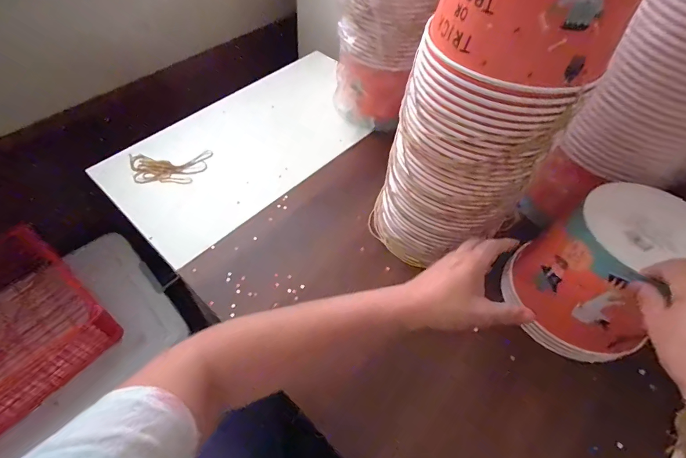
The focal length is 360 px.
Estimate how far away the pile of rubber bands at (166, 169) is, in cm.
62.5
